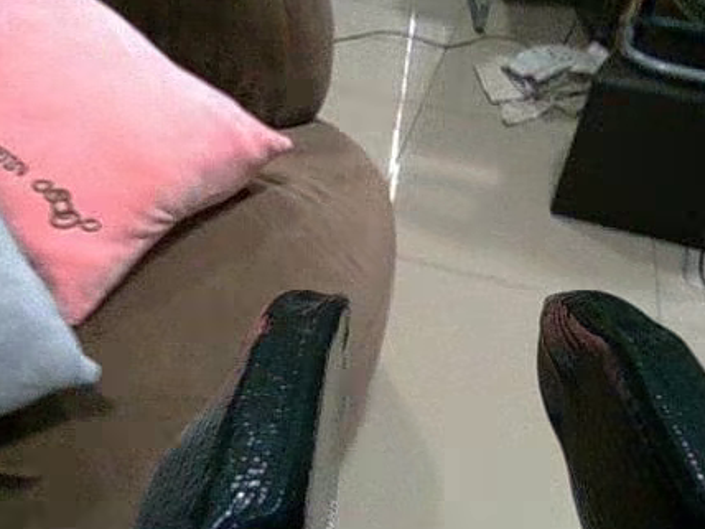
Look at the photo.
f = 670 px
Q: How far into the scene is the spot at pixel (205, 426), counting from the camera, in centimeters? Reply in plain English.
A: The spot at pixel (205, 426) appears at a camera distance of 6 cm.
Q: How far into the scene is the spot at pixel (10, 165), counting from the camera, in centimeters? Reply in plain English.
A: The spot at pixel (10, 165) appears at a camera distance of 55 cm.
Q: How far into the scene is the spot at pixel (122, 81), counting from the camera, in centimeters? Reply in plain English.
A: The spot at pixel (122, 81) appears at a camera distance of 60 cm.
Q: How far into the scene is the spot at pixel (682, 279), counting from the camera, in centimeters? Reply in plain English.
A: The spot at pixel (682, 279) appears at a camera distance of 119 cm.
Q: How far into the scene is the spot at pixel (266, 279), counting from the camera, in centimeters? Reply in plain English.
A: The spot at pixel (266, 279) appears at a camera distance of 62 cm.
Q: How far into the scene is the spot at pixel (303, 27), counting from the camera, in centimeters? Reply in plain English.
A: The spot at pixel (303, 27) appears at a camera distance of 77 cm.
